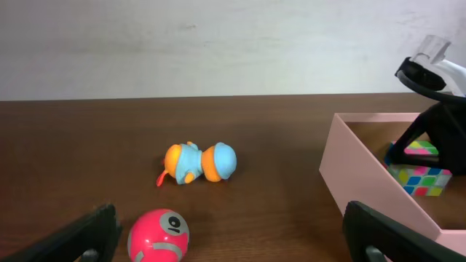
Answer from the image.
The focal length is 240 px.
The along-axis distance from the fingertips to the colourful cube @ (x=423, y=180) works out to 7 in.
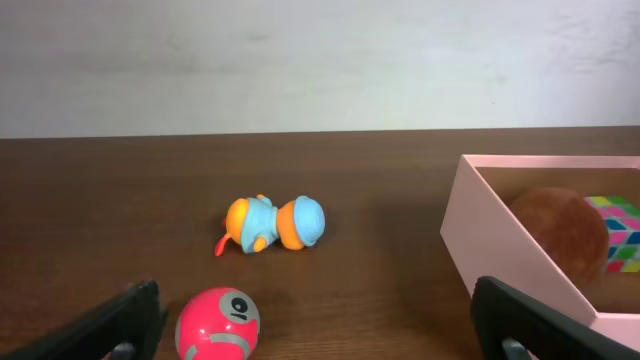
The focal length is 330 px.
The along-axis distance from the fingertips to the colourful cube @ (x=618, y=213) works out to 8 in.
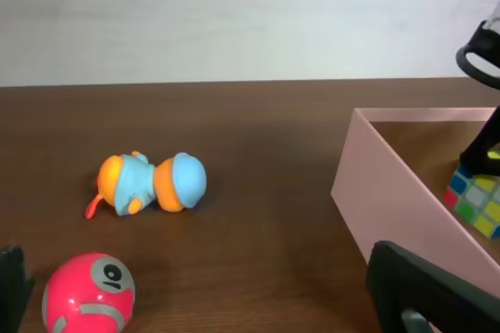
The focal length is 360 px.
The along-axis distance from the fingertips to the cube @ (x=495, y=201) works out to 7 in.
